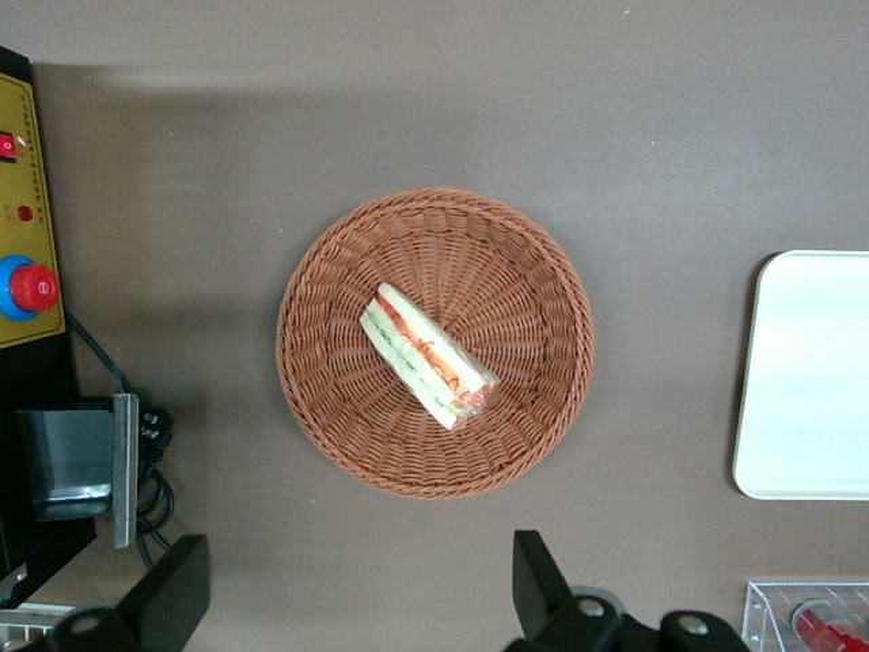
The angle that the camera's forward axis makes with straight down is 10 deg.
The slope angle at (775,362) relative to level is 2 deg.
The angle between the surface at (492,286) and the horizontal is 6 deg.
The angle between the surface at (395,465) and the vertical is 35 deg.
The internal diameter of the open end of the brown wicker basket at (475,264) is 10.8 in.
